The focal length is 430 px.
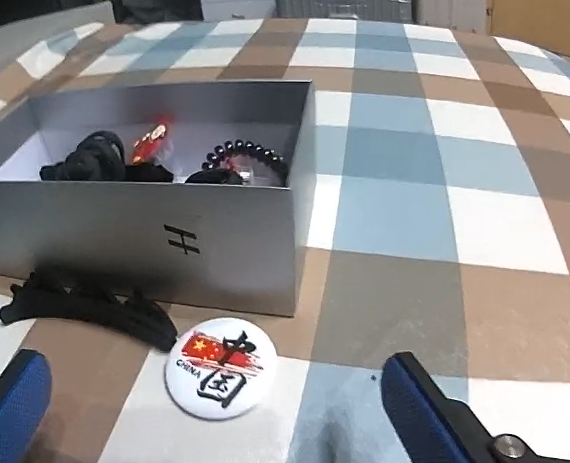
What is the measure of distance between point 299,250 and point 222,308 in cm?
4.1

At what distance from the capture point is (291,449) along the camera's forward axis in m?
0.13

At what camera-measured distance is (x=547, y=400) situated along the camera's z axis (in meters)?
0.14

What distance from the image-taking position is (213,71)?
0.40 m

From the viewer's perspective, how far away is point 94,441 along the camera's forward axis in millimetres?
132

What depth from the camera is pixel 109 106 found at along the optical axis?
8.93 inches

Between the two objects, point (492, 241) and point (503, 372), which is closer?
point (503, 372)

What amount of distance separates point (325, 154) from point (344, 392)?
0.16 meters

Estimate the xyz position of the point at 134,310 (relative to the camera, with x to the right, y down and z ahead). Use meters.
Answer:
(-0.062, 0.033, 0.168)

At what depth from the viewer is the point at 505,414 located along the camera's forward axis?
0.14 meters

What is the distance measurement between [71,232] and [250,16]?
66.50 inches

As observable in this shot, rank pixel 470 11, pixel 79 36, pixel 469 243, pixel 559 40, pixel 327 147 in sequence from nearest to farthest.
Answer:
pixel 469 243
pixel 327 147
pixel 79 36
pixel 470 11
pixel 559 40

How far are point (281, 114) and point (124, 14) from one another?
6.424 ft

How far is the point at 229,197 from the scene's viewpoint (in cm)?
13.9

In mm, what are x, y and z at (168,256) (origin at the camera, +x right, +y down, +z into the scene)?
(-45, 10, 163)

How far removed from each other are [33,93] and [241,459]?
0.47 m

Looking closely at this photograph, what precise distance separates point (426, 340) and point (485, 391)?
3.3 centimetres

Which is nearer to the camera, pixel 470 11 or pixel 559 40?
pixel 470 11

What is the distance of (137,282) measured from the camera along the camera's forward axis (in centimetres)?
17.6

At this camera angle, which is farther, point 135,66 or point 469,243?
point 135,66

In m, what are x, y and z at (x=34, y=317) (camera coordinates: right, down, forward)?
(-0.118, 0.042, 0.176)

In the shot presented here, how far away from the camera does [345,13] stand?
130.1 cm

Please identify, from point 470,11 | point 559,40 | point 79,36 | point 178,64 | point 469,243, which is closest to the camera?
point 469,243
